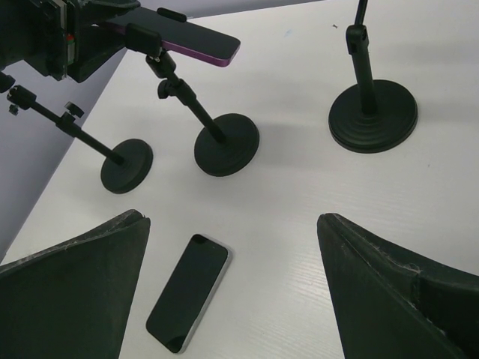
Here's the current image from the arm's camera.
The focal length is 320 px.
1. Does reaching the gooseneck stand at pixel <373, 111> mean moving the hand left or right?
Right.
2. how far forward must the claw go to be level with the phone stand at pixel <227, 142>
I need it in cm. A rough figure will do.
29 cm.
3. Looking at the image, is the phone stand at pixel <227, 142> situated on the gripper's left or right?
Left.
4. How deep is the gooseneck stand at pixel <373, 111> relative to the fingertips, in the gripper's pointing direction? I need it in cm. A rough figure will do.
26 cm.
